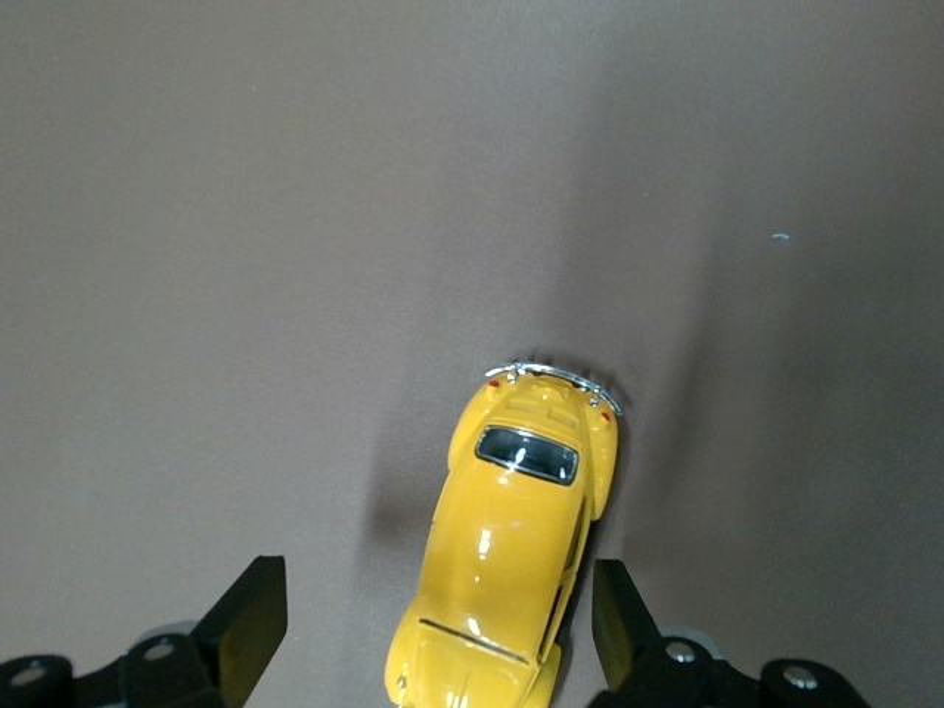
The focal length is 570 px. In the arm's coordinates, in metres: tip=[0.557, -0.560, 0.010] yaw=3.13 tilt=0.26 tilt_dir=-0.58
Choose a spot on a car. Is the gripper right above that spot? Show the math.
Car: pixel (533, 446)
Spot straight below the gripper: (440, 576)
Offset right in the picture ~ 0.030 m
Offset up in the picture ~ 0.039 m
Picture right, in the arm's axes = (cos(yaw), sin(yaw)) = (cos(3.13), sin(3.13)) = (-1.000, 0.012)
Picture up, in the arm's axes = (-sin(yaw), cos(yaw)) = (-0.012, -1.000)
Move = offset right * picture right + offset up * picture up = 0.030 * (-1.000, 0.012) + 0.039 * (-0.012, -1.000) = (-0.030, -0.039) m
New position = tip + move = (0.557, -0.560) + (-0.030, -0.039) = (0.527, -0.599) m
Length of the move = sqrt((-0.030)**2 + (-0.039)**2) = 0.049 m
Lined up (within 0.02 m)? 0.049 >= 0.02, so no
